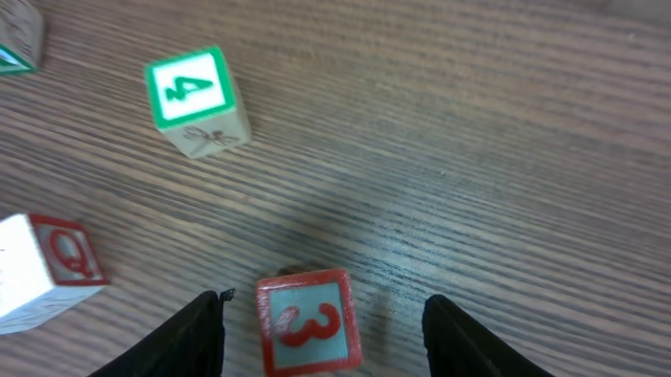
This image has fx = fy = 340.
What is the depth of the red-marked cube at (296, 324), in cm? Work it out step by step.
Real size ≈ 2.8 cm
Endpoints: (261, 329), (354, 317)
Size in pixels = √((354 − 261)² + (329 − 317)²) = 94 px
Distance from the camera = focal length × real size / size in pixels = 340 × 2.8 / 94 = 10.1 cm
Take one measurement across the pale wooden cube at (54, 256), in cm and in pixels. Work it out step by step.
Real size ≈ 3.6 cm
Endpoints: (54, 218), (54, 315)
Size in pixels = 315 − 218 = 97 px
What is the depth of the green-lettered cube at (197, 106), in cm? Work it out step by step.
Real size ≈ 4.0 cm
Endpoints: (182, 56), (211, 153)
Size in pixels = √((211 − 182)² + (153 − 56)²) = 101 px
Distance from the camera = focal length × real size / size in pixels = 340 × 4.0 / 101 = 13.5 cm
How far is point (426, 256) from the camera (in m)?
0.141
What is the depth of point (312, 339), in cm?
10.2
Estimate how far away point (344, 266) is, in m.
0.139
